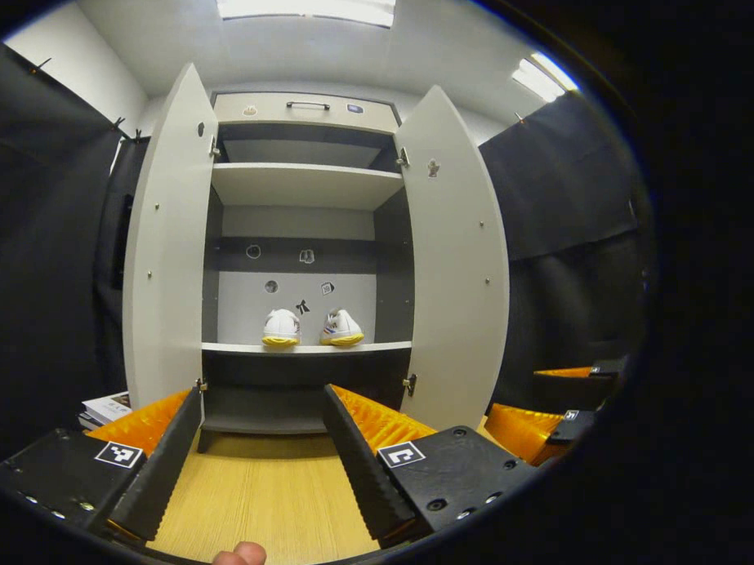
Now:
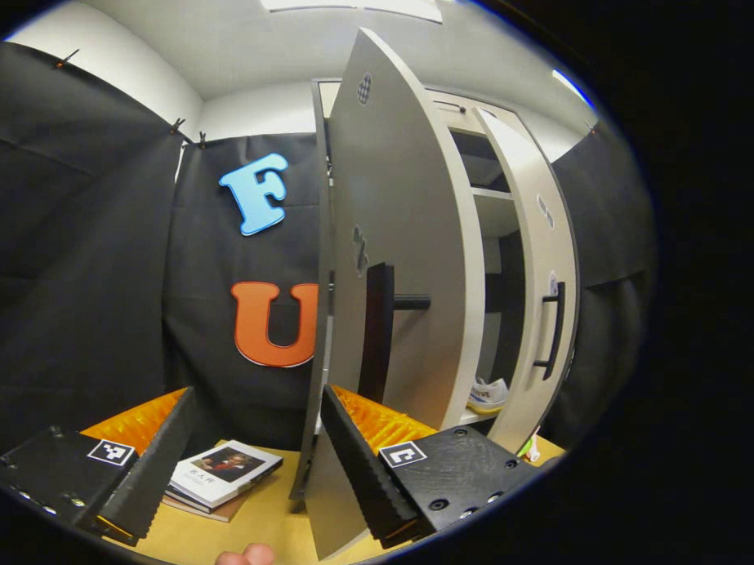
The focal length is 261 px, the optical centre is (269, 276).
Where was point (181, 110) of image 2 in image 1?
[125, 109]
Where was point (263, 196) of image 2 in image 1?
hidden
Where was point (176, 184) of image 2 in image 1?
[112, 173]
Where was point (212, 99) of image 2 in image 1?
[156, 97]
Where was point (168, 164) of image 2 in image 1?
[107, 156]
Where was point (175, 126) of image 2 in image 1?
[116, 124]
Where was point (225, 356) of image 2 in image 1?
hidden
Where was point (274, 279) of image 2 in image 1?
hidden
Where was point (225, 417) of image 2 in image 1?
hidden
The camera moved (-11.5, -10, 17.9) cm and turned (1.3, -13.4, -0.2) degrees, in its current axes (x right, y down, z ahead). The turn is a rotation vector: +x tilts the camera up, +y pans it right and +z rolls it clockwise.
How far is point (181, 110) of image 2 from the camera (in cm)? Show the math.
Match in image 1: (125, 109)
Lens distortion: too large to triangulate
Estimated depth ≈ 126.2 cm
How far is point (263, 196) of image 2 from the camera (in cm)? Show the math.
Match in image 1: hidden, so can't triangulate
Estimated depth ≈ 87.8 cm
